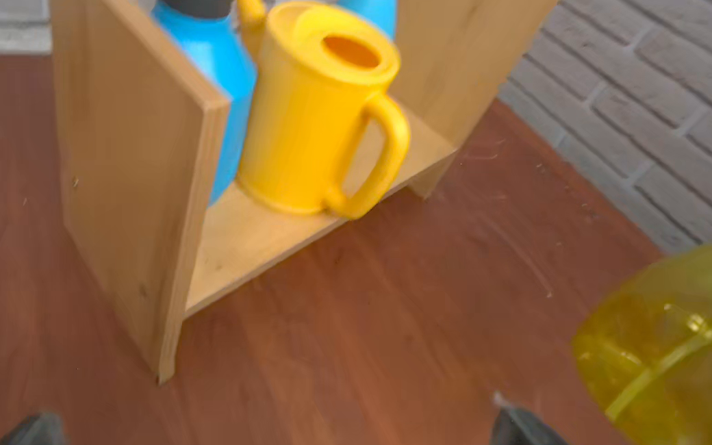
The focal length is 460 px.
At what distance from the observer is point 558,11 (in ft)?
2.589

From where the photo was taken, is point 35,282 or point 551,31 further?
point 551,31

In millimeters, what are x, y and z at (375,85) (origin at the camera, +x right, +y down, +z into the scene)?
(11, -81, 289)

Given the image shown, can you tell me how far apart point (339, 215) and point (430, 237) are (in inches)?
6.81

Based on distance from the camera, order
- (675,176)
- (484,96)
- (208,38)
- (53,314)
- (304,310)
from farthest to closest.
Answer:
(675,176)
(484,96)
(304,310)
(53,314)
(208,38)

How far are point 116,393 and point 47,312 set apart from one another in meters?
0.076

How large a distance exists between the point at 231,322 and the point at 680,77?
0.679 metres

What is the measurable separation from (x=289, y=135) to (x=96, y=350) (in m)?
0.192

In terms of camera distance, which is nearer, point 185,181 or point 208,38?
point 185,181

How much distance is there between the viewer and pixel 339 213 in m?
0.347

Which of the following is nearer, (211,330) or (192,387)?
(192,387)

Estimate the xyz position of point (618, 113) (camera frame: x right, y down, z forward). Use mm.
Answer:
(391, -159, 764)

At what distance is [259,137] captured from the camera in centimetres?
31.2

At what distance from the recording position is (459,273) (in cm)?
49.7

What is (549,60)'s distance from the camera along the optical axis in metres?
0.822

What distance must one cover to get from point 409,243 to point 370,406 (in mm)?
172

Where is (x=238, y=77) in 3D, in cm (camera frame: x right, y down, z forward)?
(-6.9, -7.9, 25.5)

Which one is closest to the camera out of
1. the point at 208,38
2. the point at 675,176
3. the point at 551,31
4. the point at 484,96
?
the point at 208,38

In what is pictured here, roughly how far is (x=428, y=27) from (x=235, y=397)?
15.13 inches

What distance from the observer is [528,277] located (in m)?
0.533

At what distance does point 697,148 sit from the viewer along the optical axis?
0.700 metres

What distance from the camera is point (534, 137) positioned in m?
0.756

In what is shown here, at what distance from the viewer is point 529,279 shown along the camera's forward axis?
53.2 cm
